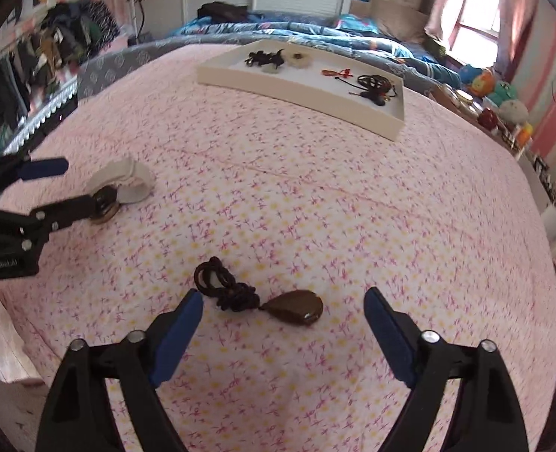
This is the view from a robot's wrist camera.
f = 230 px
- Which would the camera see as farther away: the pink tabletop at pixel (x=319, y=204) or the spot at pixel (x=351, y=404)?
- the pink tabletop at pixel (x=319, y=204)
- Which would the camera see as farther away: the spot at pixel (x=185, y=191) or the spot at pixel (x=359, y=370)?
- the spot at pixel (x=185, y=191)
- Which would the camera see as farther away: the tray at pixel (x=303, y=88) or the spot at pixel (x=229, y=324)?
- the tray at pixel (x=303, y=88)
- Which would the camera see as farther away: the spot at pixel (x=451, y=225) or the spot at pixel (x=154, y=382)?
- the spot at pixel (x=451, y=225)
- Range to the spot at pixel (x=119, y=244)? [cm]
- 16.3 cm
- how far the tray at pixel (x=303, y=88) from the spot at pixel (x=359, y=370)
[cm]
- 31.4 cm
